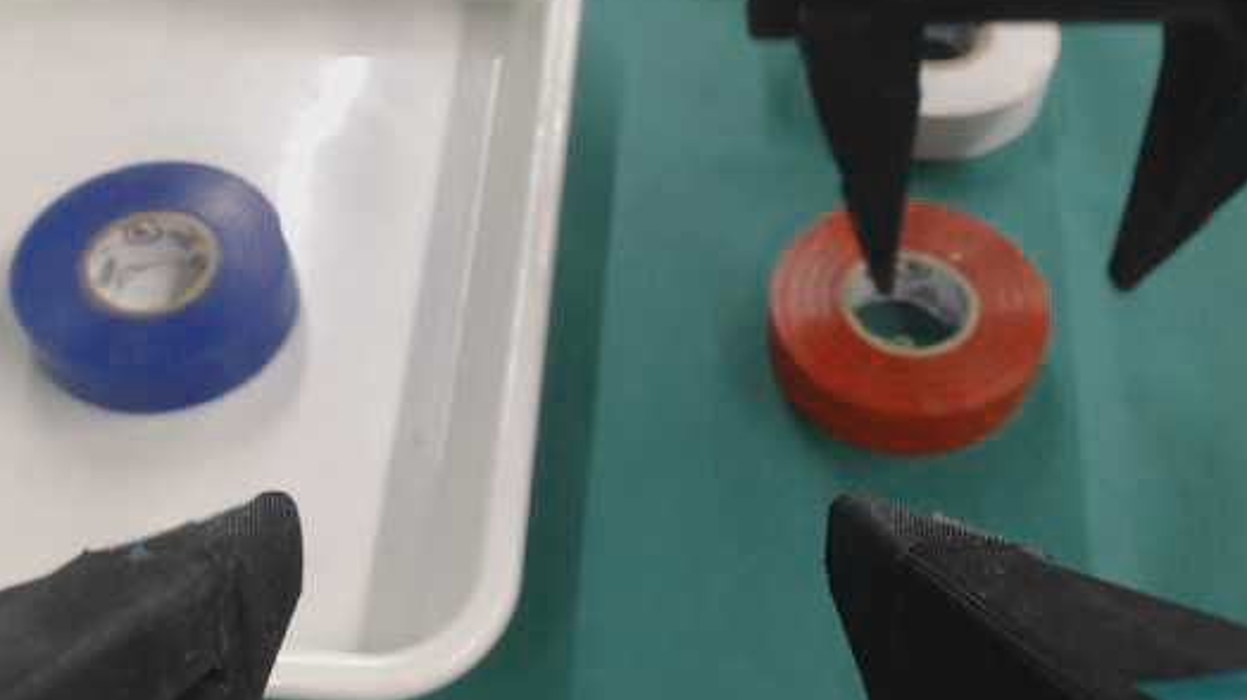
Question: For a 2 in opening, is the blue tape roll located at (151, 277) narrow enough?
Answer: No.

Question: Find the depth of the blue tape roll located at (151, 277). Tell me briefly.
Answer: About 16.6 in.

